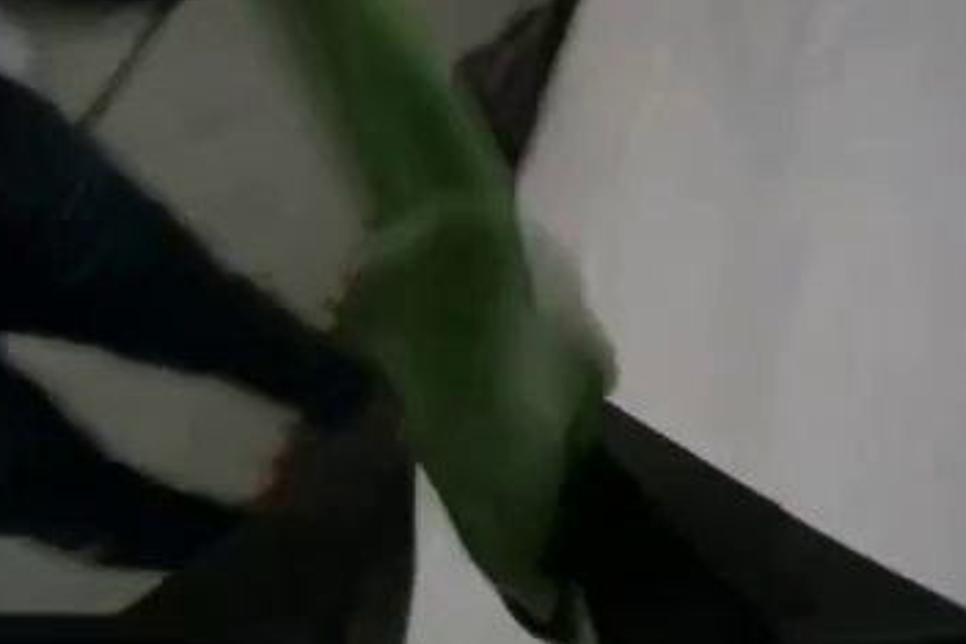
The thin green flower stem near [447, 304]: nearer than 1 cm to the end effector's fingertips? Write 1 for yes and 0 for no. 0
